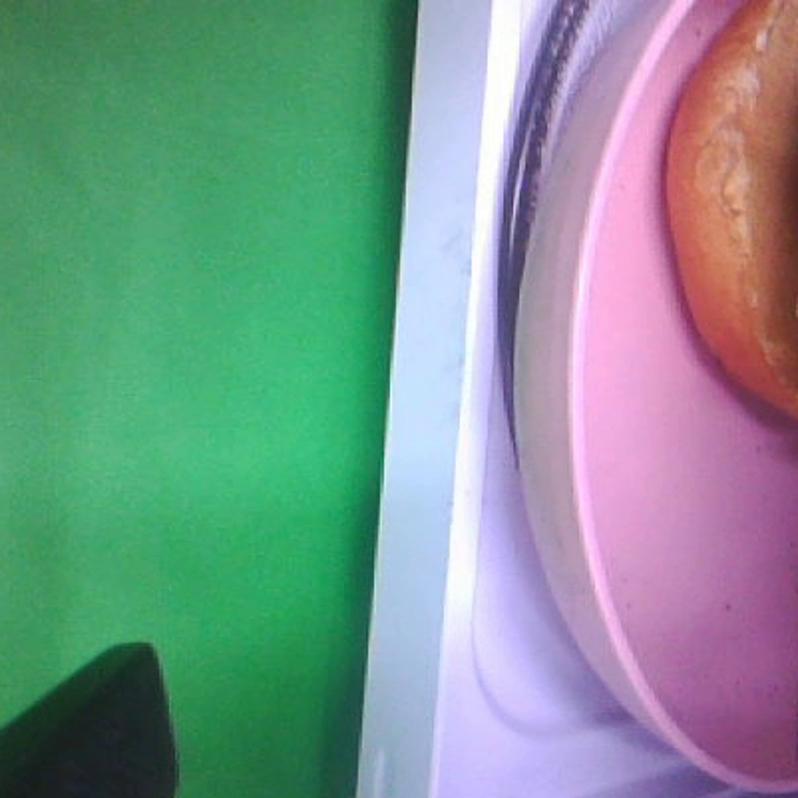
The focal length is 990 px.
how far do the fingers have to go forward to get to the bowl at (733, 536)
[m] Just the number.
0.134

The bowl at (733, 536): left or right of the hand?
right

